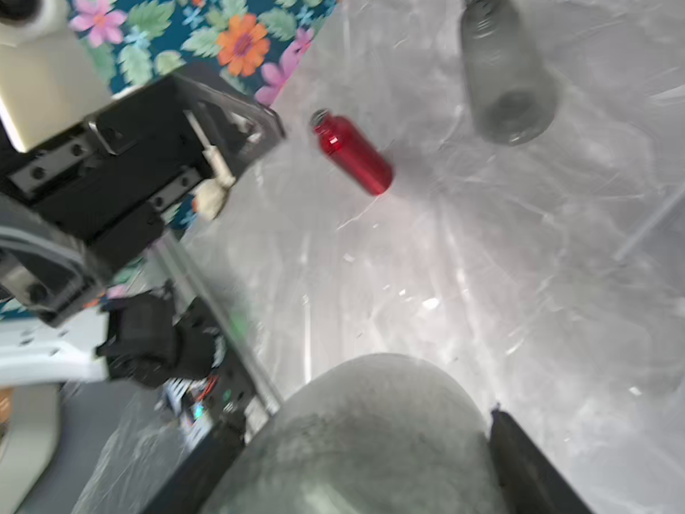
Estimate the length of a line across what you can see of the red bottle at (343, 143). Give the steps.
Actual size ≈ 13.0 cm
Edges: (314, 113), (388, 188)
Apparent size = √((388 − 314)² + (188 − 113)²) = 105 px
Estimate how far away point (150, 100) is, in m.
0.21
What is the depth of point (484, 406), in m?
0.33
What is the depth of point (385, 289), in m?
0.43
